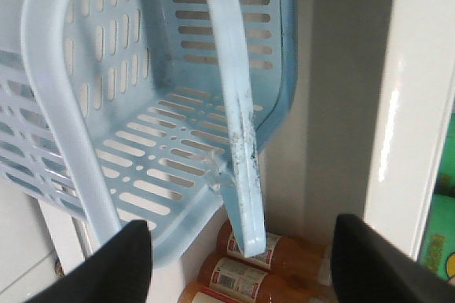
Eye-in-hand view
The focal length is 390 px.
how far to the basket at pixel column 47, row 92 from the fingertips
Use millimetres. 114 millimetres.
